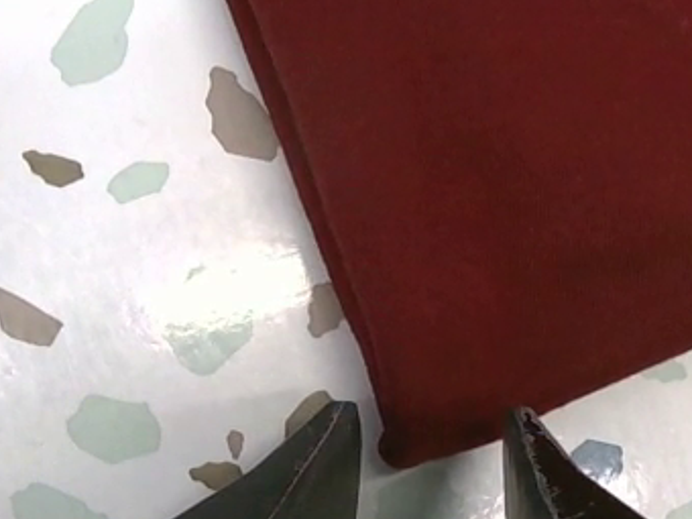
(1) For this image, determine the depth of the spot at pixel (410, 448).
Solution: 0.156 m
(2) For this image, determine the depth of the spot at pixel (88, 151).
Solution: 0.158 m
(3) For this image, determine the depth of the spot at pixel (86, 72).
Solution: 0.161 m
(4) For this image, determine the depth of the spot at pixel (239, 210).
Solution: 0.161 m
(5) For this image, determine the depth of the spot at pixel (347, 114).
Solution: 0.165 m
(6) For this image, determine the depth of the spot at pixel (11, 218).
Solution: 0.154 m
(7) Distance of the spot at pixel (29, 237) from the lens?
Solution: 0.153 m
